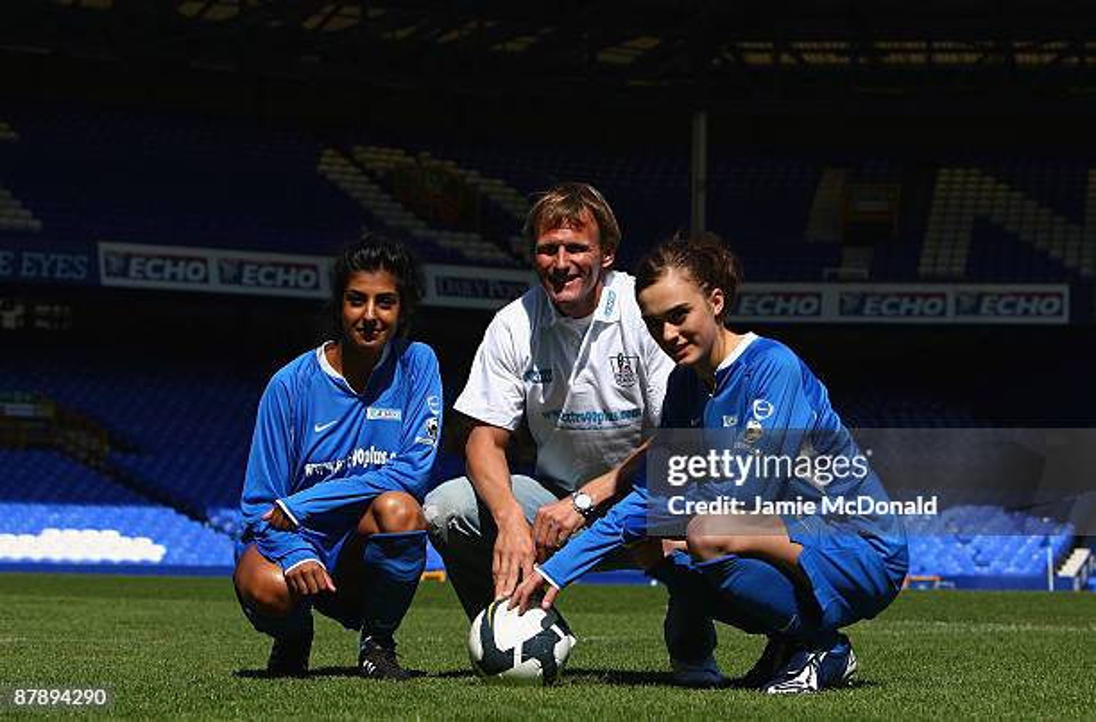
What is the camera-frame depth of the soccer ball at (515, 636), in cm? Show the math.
Edge pixels: (467, 641), (576, 641)
True span across the line of sight ≈ 34.7 cm
Span in the image = 576 - 467 = 109 px
Focal length ≈ 1710 px
Distance from the camera = focal length × true span / span in the image = 1710 × 34.7 / 109 = 544.4 cm
